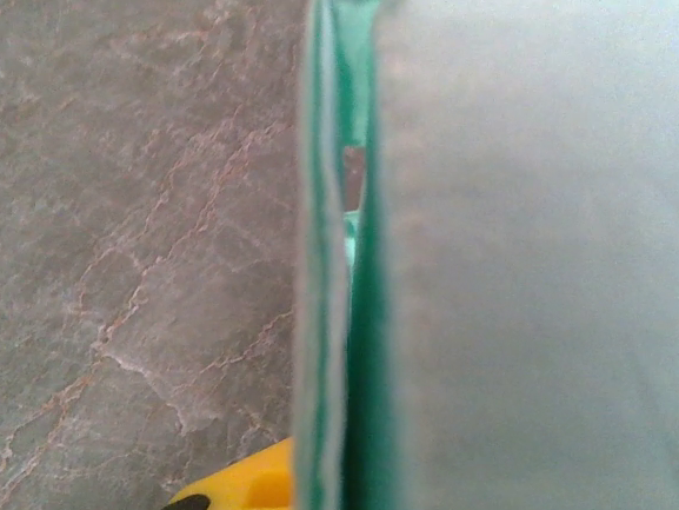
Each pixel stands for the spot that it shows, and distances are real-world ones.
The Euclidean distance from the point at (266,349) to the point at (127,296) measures 5.5cm.
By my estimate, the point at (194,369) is 17.0cm from the camera.
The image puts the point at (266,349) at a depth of 18.3cm.
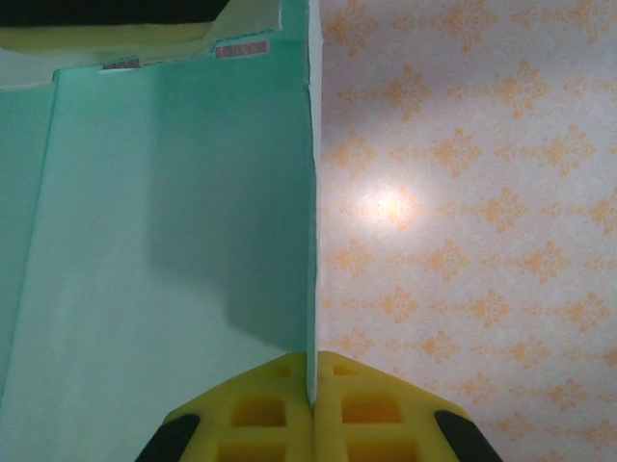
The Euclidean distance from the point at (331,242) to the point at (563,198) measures 29.0cm.
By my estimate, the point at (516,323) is 52.2cm from the camera.
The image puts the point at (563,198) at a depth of 45.0cm.
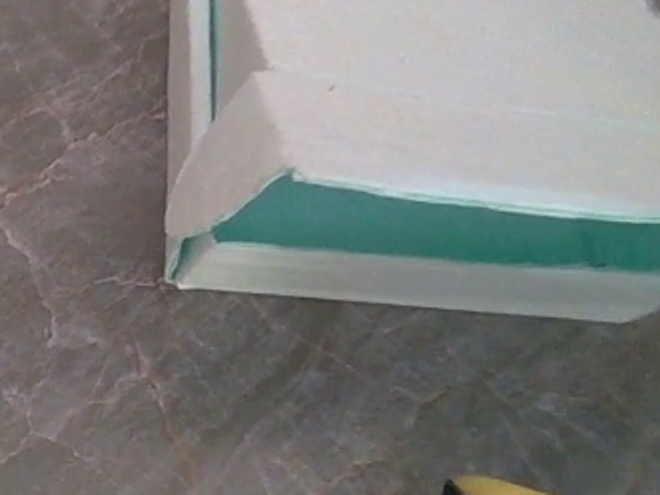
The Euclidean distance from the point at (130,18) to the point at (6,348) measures 11.8cm.
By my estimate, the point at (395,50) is 17.9cm from the camera.
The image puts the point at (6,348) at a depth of 19.3cm.
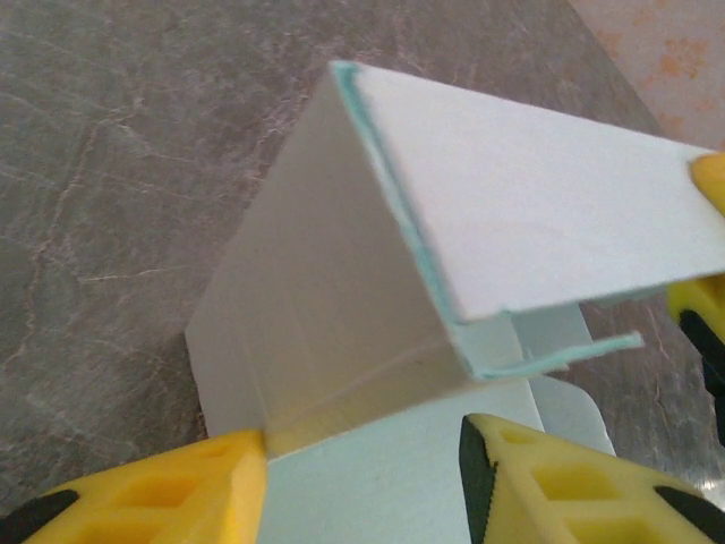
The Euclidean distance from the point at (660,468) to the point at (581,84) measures 33.2cm.
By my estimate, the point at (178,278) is 13.9cm from the camera.
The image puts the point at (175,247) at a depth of 14.2cm.
